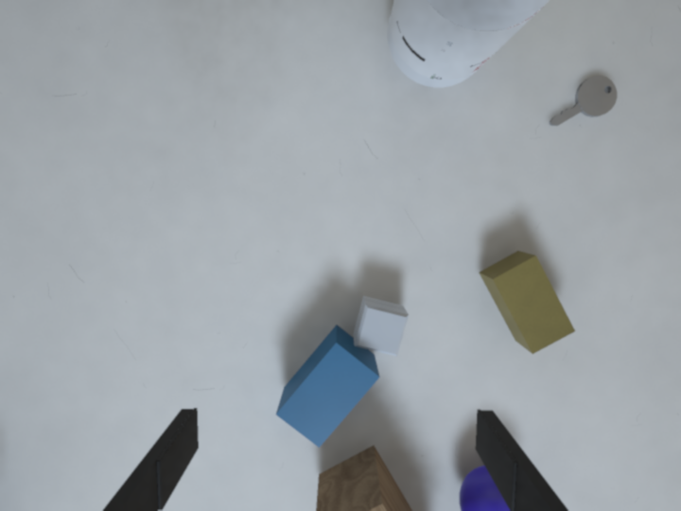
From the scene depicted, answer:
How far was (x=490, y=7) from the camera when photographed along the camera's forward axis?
5.85 inches

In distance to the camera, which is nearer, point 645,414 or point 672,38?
point 672,38

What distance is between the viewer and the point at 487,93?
0.245 meters

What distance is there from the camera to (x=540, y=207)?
9.96 inches

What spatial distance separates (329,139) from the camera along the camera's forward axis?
248 millimetres

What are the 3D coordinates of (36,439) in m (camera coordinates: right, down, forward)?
(-0.188, 0.114, 0.269)

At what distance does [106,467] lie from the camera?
271 mm

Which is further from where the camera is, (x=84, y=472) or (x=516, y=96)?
(x=84, y=472)

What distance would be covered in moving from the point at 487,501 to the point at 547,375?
0.266ft

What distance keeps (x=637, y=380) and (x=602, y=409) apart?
27 mm

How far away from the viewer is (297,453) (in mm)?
271

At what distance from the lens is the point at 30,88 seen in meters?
0.244

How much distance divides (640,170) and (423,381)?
17.6cm

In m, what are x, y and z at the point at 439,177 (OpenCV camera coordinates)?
(0.057, -0.045, 0.251)

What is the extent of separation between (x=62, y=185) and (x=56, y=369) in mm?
111

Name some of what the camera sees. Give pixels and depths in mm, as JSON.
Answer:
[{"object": "cube", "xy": [380, 325], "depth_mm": 236}, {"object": "block", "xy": [327, 386], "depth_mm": 229}, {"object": "key", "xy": [590, 99], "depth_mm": 243}, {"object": "ball", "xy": [480, 492], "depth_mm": 243}]

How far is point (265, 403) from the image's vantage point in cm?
26.7
